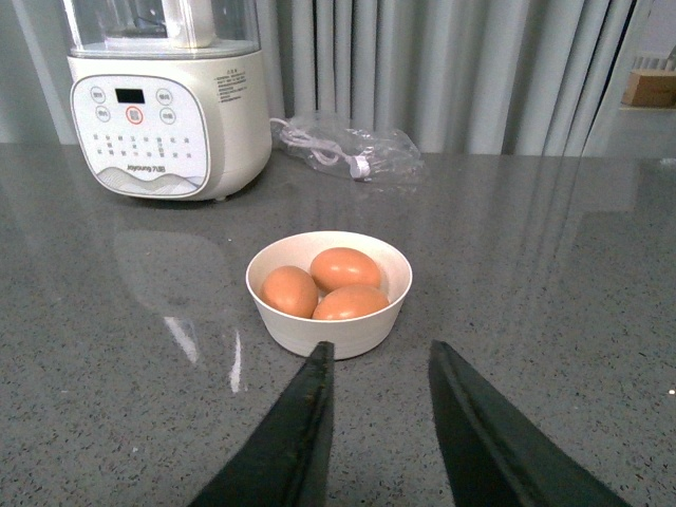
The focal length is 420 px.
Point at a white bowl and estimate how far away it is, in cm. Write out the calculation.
Pixel: (353, 337)
Edges: (251, 295), (405, 295)
Size in the image = 405 - 251 = 154 px
Actual size ≈ 10.9 cm
Distance = focal length × actual size / size in the image = 420 × 10.9 / 154 = 29.7 cm
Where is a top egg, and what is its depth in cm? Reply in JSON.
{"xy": [341, 266], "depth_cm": 32.6}
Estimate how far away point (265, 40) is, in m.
0.629
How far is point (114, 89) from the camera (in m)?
0.427
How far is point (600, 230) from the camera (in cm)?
46.8
